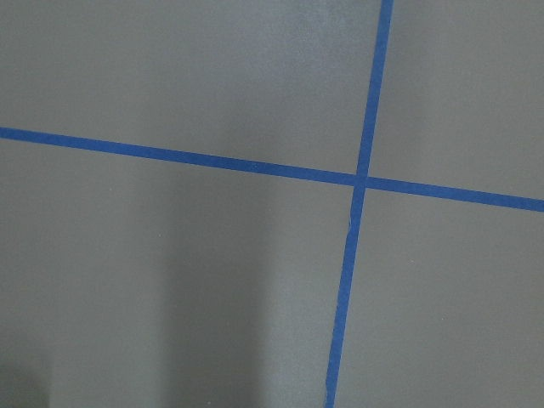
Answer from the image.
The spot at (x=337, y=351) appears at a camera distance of 13.8 in.
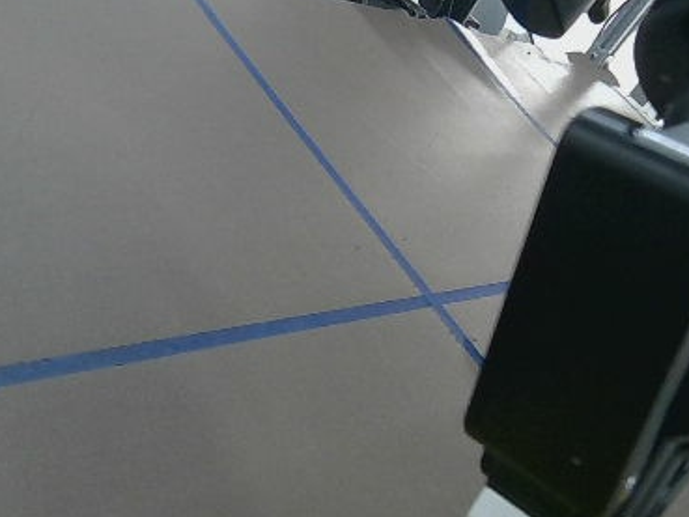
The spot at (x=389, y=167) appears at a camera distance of 27.7 in.
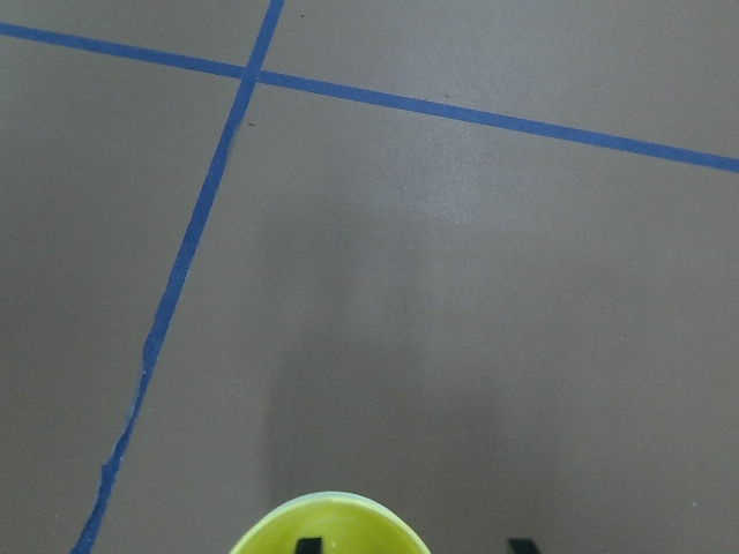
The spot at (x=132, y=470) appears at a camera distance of 11.0 in.
